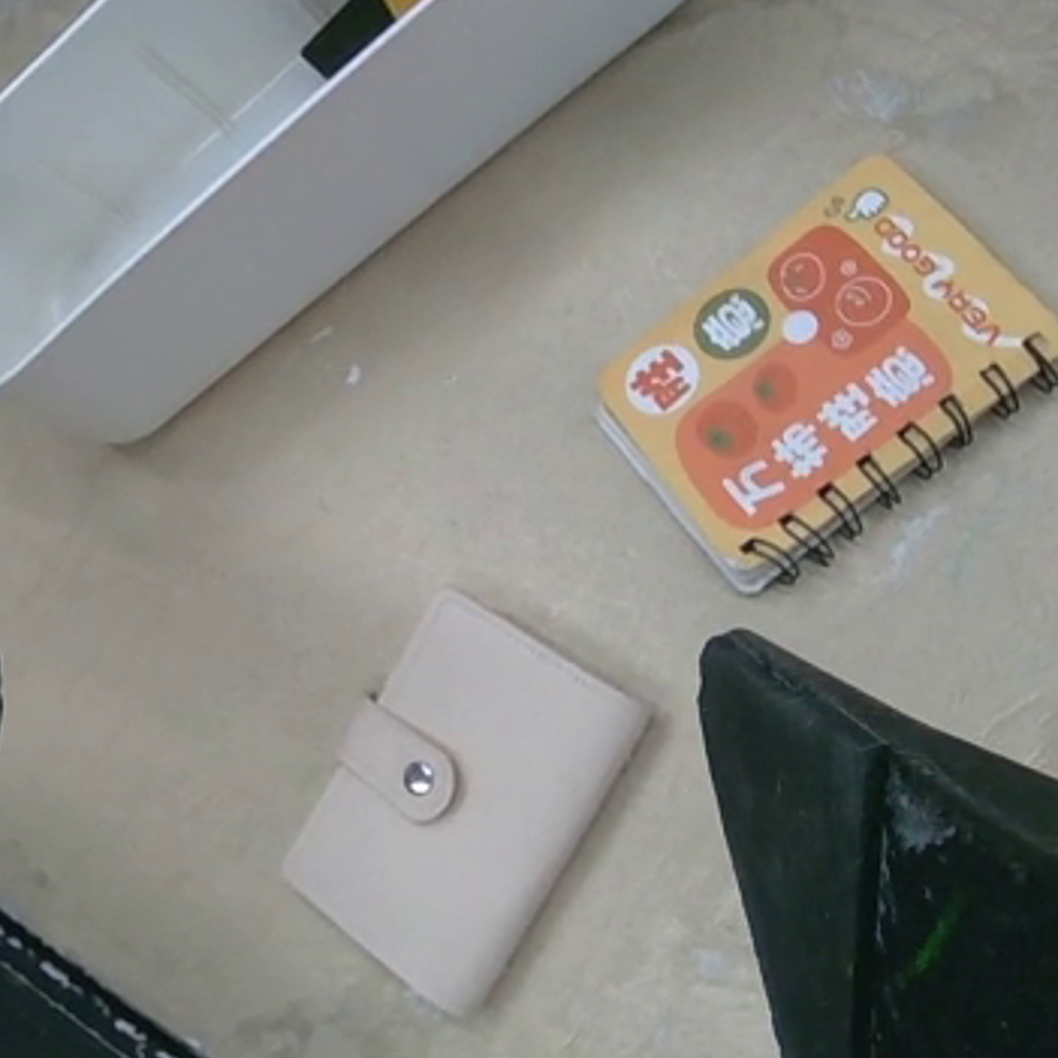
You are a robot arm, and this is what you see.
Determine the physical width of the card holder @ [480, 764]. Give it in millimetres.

Around 75 millimetres across.

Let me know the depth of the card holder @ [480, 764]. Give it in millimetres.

I'd estimate 344 millimetres.

